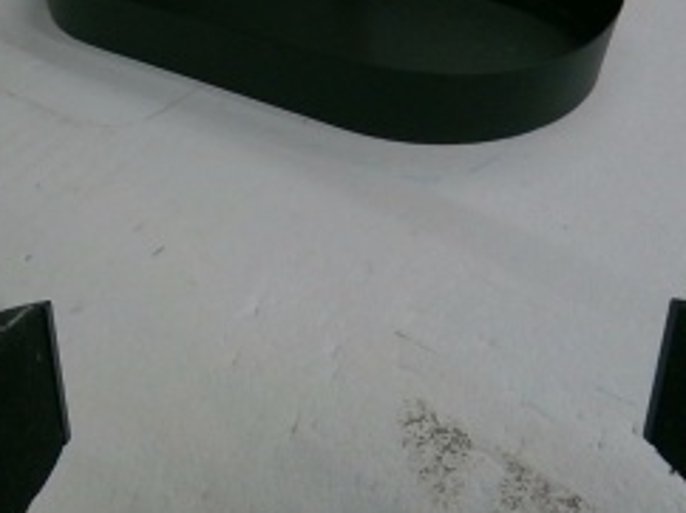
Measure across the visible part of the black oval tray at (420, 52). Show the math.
True size ≈ 20.7 cm
Edges: (117, 51), (602, 51)
Size in pixels = 602 − 117 = 485 px
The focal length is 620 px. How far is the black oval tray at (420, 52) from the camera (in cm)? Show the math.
Depth = focal length × true size ÷ size in pixels = 620 × 20.7 ÷ 485 = 26.5 cm
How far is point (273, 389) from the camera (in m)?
0.169
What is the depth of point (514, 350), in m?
0.174
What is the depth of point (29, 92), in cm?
27.6
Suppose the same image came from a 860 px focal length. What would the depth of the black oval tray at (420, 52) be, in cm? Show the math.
Depth = focal length × true size ÷ size in pixels = 860 × 20.7 ÷ 485 = 36.7 cm
